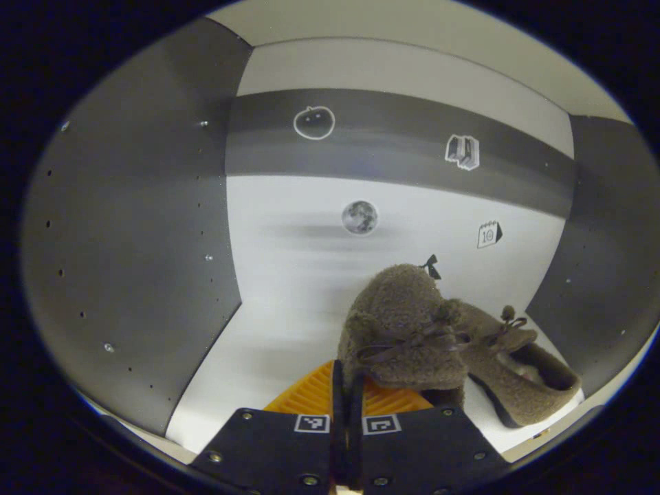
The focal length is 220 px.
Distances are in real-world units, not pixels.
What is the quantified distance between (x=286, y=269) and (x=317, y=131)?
0.19 m

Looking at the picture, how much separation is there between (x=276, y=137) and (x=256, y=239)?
14.2cm

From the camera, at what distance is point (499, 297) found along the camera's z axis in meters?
0.26

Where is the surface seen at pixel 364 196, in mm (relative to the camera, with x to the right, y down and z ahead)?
(37, -63, 233)

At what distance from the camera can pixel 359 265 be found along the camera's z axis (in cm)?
26.6

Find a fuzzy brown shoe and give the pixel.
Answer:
(403, 330)

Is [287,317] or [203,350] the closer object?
[203,350]

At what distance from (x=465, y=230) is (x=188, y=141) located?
0.32 m

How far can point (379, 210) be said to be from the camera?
0.778 feet

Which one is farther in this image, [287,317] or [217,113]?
[287,317]

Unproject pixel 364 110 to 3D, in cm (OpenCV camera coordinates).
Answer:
(3.5, -17.0, 19.3)

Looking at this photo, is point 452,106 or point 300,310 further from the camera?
point 300,310

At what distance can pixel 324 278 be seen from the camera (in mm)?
278

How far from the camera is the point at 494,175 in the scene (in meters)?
0.20

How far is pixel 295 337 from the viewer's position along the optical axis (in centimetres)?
25.4

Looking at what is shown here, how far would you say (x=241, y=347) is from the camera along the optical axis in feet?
0.73

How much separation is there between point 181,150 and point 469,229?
328 millimetres

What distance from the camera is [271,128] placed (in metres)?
0.21
